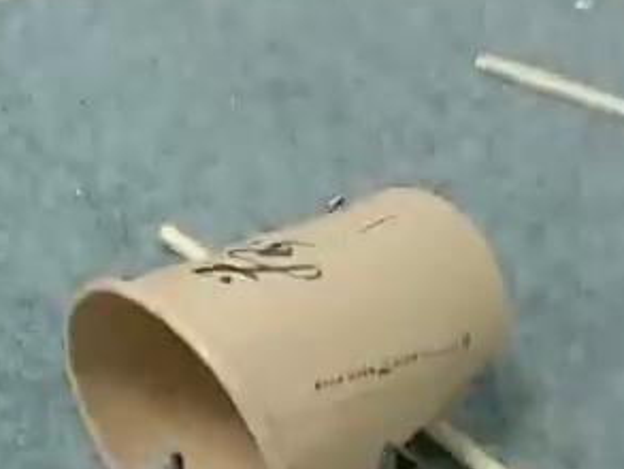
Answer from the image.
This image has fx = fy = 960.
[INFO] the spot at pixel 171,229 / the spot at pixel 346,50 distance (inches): 5
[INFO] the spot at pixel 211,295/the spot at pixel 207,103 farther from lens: spot at pixel 207,103
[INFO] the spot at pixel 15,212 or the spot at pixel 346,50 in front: spot at pixel 15,212
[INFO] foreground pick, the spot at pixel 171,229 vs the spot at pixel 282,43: spot at pixel 171,229
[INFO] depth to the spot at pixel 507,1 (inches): 16
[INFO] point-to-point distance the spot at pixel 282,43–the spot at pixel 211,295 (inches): 8
